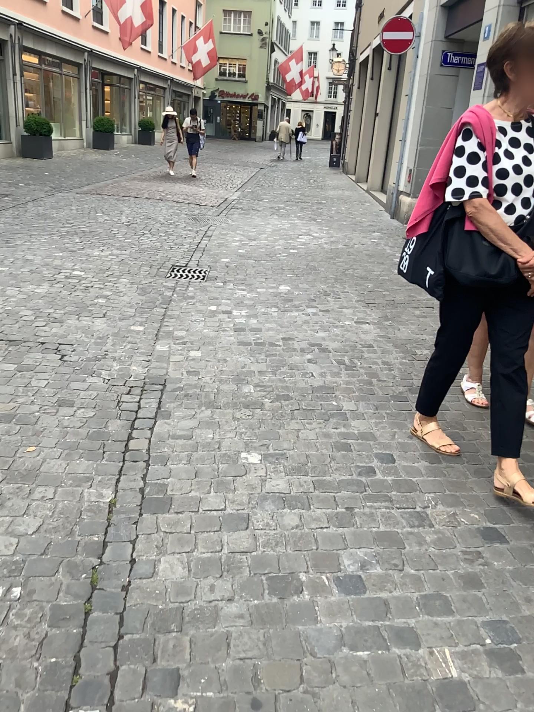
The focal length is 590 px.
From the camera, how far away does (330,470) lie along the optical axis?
2471mm

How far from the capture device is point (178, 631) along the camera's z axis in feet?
5.36

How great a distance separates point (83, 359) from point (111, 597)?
6.47 feet

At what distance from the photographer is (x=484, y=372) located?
290 centimetres

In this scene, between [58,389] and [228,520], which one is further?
[58,389]

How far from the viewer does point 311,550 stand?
6.49 ft

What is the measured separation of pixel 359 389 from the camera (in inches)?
129

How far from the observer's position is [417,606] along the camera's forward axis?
5.79 feet

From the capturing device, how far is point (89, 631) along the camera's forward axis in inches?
63.5

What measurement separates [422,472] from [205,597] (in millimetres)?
1121

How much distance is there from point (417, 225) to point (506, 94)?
56 centimetres

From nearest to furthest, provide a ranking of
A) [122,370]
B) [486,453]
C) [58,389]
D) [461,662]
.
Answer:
[461,662], [486,453], [58,389], [122,370]

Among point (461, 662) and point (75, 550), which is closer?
point (461, 662)

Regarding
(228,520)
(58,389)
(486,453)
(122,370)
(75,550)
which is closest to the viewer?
(75,550)

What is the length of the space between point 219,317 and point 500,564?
112 inches

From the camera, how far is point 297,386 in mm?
3277

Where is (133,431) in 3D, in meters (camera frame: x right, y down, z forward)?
(-0.61, 0.38, 2.70)

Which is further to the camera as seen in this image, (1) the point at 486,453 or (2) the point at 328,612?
(1) the point at 486,453

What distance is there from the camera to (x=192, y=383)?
325cm

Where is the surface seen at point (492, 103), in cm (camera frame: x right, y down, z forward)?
(84, -91, 219)

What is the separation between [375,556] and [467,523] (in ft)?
1.36

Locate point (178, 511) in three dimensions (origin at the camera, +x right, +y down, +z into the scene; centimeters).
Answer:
(-32, 59, 215)

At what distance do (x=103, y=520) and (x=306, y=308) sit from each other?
2878mm
